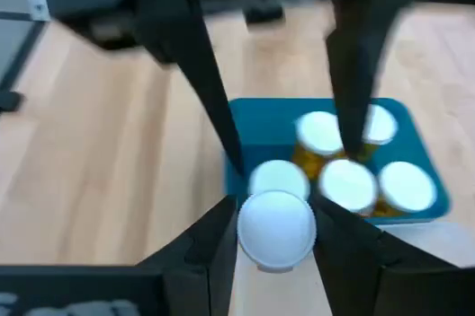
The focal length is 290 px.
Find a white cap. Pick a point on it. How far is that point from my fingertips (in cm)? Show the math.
Where the fingertips would meet: pixel (271, 205), depth: about 10.9 cm
White cap: pixel (276, 222), depth: about 9.2 cm
Ahead = object depth - fingertip depth = 9.2 - 10.9 = -1.7 cm
Right of the fingertips: about 0.0 cm
Down from the fingertips: about 0.3 cm
Straight-line distance = sqrt(ahead^2 + right^2 + down^2) = sqrt((-1.7)^2 + 0.0^2 + 0.3^2) = 1.7 cm
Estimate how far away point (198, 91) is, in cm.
12.3
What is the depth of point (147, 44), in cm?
11.6
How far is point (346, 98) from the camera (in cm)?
13.2
